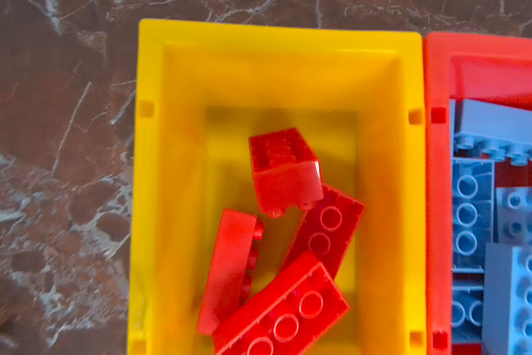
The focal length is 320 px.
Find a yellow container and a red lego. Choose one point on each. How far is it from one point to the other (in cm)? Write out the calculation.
Yellow container: at (230, 83), depth ≈ 16.7 cm
Red lego: at (277, 325), depth ≈ 15.7 cm
Difference in the image plane ≈ 11.9 cm
Depth difference = 16.7 − 15.7 = 1.0 cm
Distance = √(difference in the image plane² + depth difference²) = √(11.9² + 1.0²) = 11.9 cm
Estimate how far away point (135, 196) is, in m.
0.125
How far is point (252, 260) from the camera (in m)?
0.176
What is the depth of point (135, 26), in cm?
20.4
